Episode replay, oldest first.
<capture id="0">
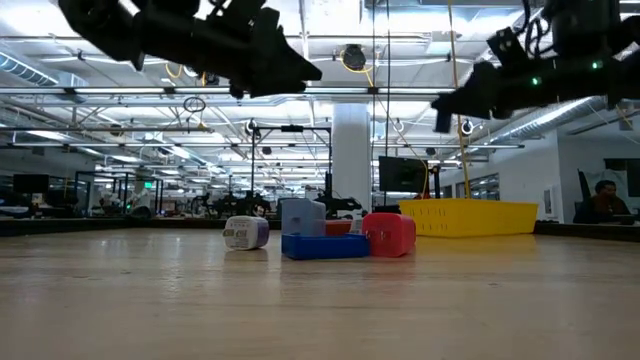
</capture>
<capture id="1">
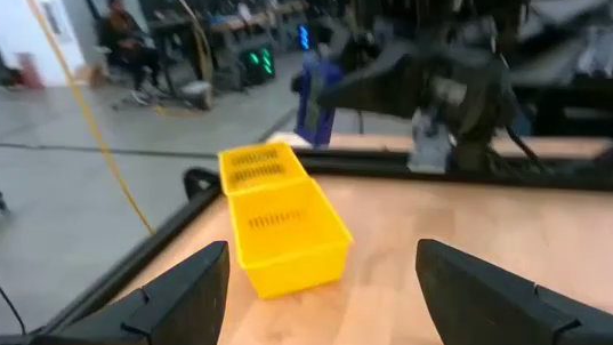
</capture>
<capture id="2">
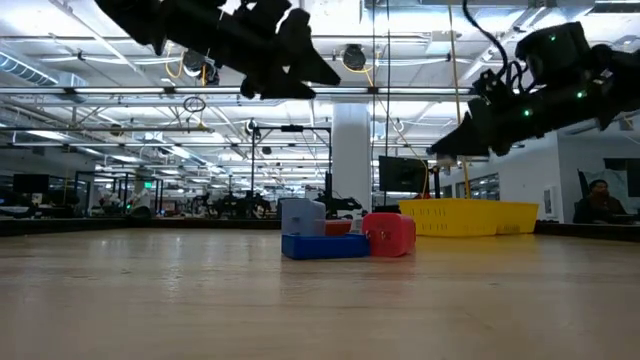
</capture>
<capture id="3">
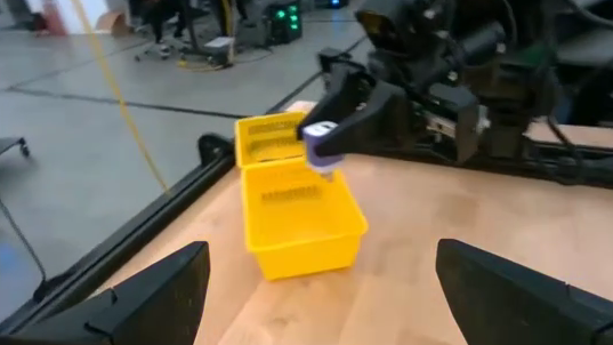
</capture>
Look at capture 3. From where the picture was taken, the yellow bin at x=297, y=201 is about 1.6 feet away.
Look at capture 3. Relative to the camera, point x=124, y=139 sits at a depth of 9.1 feet.
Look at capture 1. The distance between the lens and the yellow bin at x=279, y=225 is 1.6 feet.
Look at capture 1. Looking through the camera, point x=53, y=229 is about 7.3 feet away.
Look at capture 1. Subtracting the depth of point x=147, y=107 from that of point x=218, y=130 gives -3.8 feet.
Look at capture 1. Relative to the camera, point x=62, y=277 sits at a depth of 5.9 feet.
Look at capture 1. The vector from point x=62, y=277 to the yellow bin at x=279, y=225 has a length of 6.0 feet.
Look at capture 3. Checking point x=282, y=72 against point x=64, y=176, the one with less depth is point x=64, y=176.
